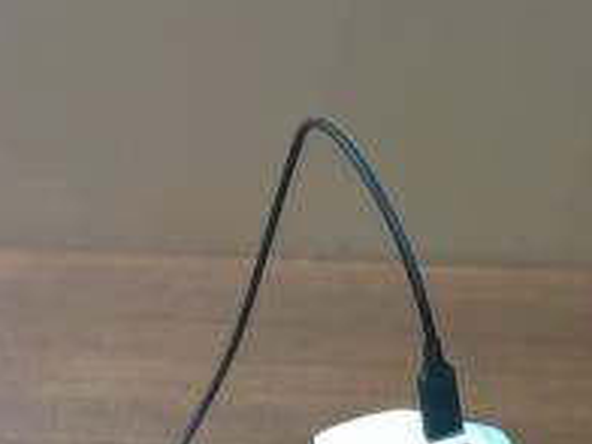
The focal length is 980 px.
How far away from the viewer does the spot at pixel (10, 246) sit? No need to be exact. about 75 centimetres
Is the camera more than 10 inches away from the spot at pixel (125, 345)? yep
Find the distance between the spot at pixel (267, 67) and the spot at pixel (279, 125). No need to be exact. about 4 centimetres
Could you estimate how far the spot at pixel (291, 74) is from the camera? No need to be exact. about 64 centimetres
